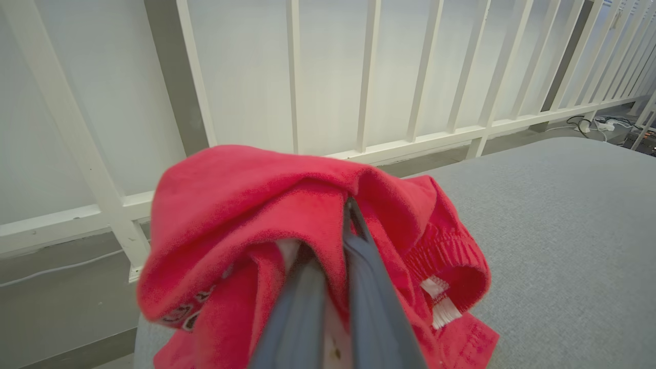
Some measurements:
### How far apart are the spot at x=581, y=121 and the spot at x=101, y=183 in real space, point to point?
Approx. 223.4 cm

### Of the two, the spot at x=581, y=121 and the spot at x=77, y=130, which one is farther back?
The spot at x=581, y=121

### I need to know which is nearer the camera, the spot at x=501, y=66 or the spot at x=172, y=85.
The spot at x=172, y=85

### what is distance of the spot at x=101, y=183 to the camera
Approx. 46.4 cm

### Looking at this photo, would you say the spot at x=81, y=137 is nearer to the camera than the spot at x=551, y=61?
Yes

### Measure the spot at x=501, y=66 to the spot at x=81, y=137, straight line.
Approx. 117.2 cm

